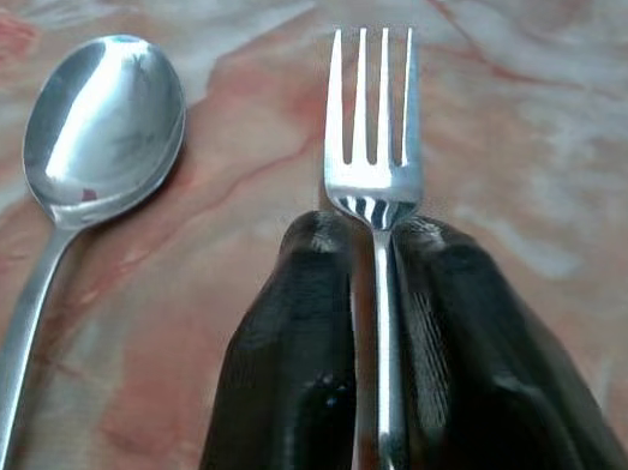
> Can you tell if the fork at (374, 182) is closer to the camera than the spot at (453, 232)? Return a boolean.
False
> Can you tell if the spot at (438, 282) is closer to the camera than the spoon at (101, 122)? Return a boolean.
True
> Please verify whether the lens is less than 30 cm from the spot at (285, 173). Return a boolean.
True
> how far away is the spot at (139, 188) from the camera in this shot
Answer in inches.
About 4.4 in
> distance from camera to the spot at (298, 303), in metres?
About 0.080 m
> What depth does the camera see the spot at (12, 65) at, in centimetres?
About 15.7 cm
